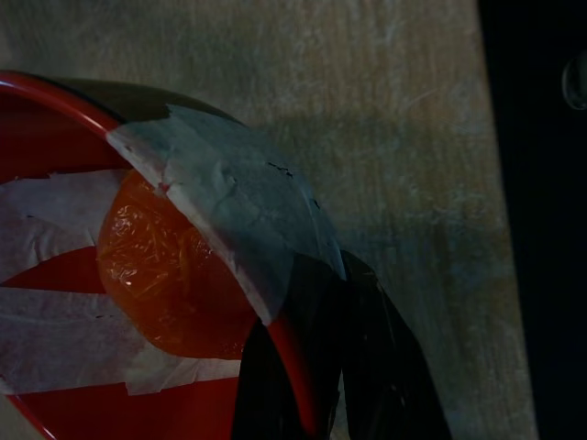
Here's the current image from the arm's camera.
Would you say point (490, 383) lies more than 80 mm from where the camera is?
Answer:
Yes
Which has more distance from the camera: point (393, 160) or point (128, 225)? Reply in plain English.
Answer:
Point (393, 160), I'd say.
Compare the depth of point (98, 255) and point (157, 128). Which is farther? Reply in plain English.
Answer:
Point (98, 255) is the more distant one.
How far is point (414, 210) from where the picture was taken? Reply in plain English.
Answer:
I'd estimate 168 mm.
